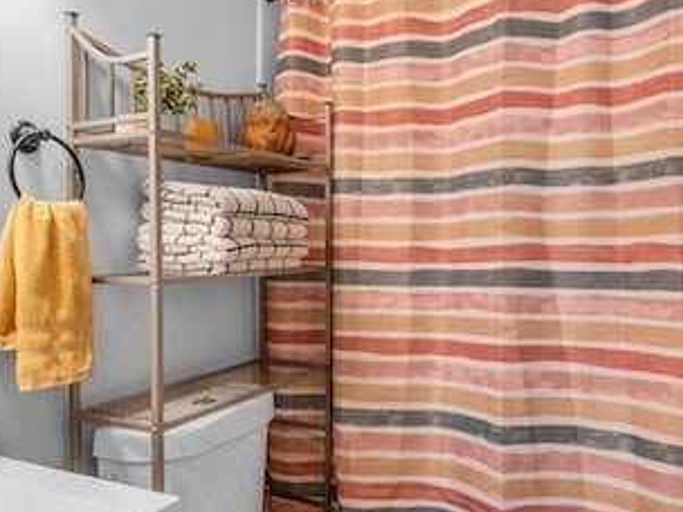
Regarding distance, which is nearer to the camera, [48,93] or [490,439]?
[48,93]

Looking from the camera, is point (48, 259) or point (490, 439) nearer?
point (48, 259)

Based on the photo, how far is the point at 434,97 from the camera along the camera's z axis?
1.58 m

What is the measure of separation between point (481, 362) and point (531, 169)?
0.51 metres

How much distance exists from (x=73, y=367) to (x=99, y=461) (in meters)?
0.26

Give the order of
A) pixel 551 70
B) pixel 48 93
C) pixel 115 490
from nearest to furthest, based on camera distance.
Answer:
pixel 115 490
pixel 48 93
pixel 551 70

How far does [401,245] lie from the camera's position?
1600 millimetres

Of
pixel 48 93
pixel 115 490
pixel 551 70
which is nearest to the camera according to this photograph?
pixel 115 490

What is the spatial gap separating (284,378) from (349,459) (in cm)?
29

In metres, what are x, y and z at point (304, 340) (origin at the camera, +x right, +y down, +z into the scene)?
(-0.10, 0.25, 1.76)

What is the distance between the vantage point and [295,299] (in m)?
1.76

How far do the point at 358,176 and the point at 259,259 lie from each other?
1.41 ft

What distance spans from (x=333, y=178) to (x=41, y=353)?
3.00 feet

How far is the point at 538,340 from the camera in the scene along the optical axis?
1.44 m

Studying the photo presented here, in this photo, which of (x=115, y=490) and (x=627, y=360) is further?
(x=627, y=360)

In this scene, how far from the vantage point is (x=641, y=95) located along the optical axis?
129 centimetres

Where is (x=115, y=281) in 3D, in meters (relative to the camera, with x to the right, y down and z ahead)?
(-0.44, 0.05, 1.19)

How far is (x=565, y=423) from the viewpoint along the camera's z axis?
1.43 metres

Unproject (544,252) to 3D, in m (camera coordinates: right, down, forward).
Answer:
(0.52, -0.01, 1.44)

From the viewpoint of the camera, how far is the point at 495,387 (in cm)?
146

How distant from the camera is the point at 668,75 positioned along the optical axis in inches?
49.1

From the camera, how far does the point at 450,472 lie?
5.10 feet

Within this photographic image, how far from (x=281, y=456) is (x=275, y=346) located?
328mm
